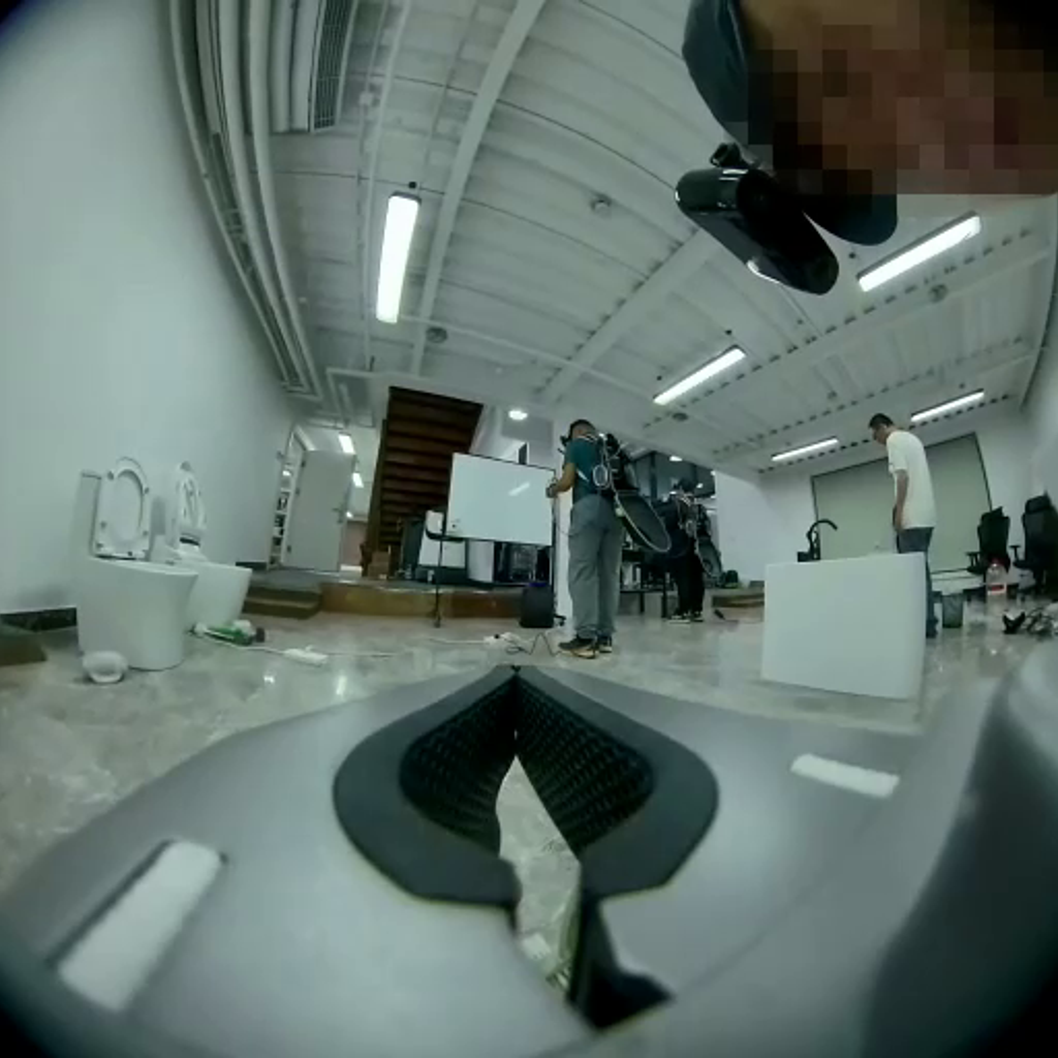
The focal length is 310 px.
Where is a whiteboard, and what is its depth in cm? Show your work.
Position in the image: (496, 501)
Endpoints: (497, 539), (505, 461)
Size in pixels = √((505 − 497)² + (539 − 461)²) = 78 px
True size ≈ 82.0 cm
Depth = focal length × true size / size in pixels = 310 × 82.0 / 78 = 325.9 cm
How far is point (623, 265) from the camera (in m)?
1.920
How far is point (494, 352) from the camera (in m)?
3.124
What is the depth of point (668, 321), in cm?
242.7
